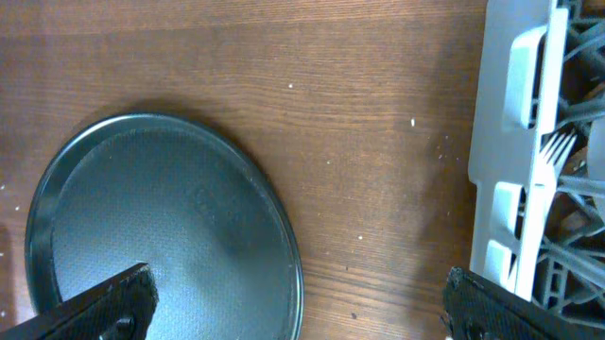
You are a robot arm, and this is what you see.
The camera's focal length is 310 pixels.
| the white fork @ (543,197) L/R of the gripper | Right |
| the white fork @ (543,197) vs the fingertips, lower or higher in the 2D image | Higher |
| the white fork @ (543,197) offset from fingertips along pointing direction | 73 millimetres |
